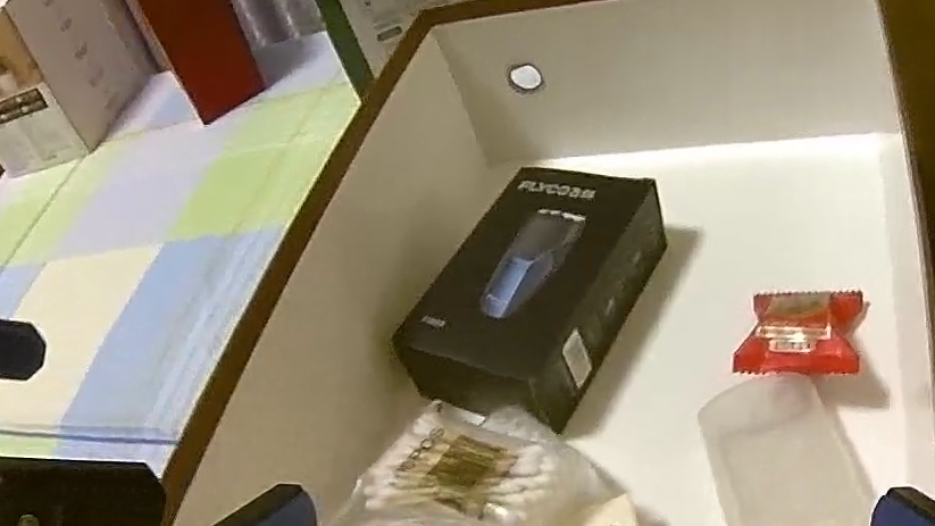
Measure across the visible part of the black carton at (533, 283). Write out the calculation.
Real size ~ 8.7 cm
Opposite edges: (463, 243), (616, 332)
Size in pixels = sqrt((616 - 463)**2 + (332 - 243)**2) = 177 px
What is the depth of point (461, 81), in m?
0.484
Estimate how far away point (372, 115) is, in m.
0.402
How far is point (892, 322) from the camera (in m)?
0.373
